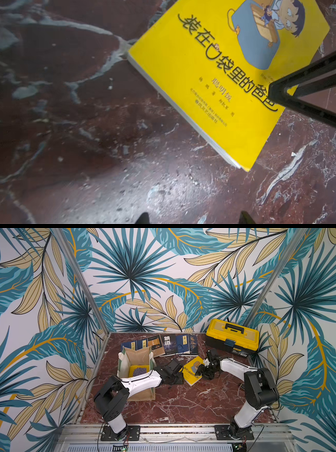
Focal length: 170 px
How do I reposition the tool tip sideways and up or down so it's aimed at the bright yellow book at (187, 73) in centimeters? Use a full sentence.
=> To line the gripper up with the bright yellow book at (187, 73), it should move 0.5cm to the left and 5.4cm up.
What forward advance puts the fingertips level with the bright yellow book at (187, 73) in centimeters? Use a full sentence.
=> Counting only the direction the gripper points, the bright yellow book at (187, 73) is ahead of the jaw tips by 8.7cm.
